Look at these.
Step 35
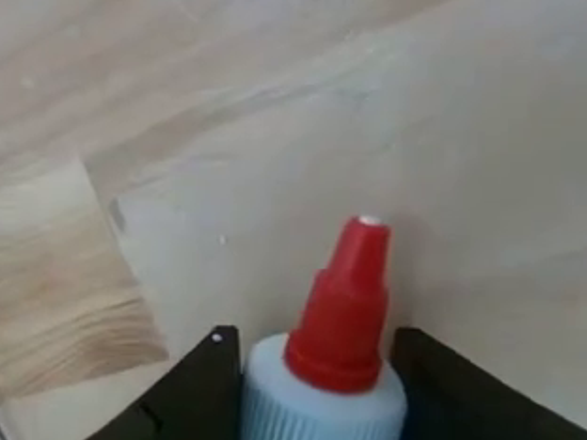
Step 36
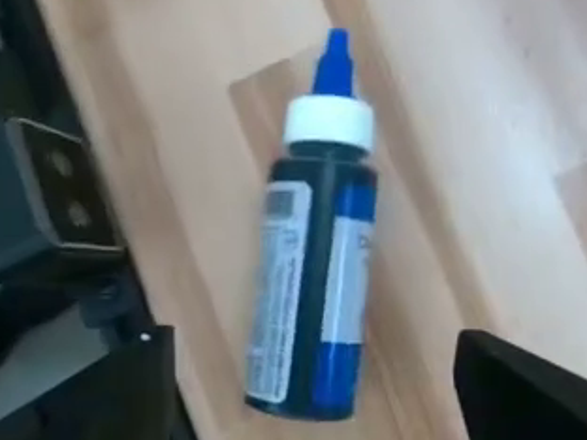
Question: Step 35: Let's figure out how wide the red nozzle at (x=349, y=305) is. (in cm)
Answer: ~1.3 centimetres

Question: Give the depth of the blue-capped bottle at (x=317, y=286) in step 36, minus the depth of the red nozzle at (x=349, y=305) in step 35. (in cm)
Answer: 8.8 centimetres

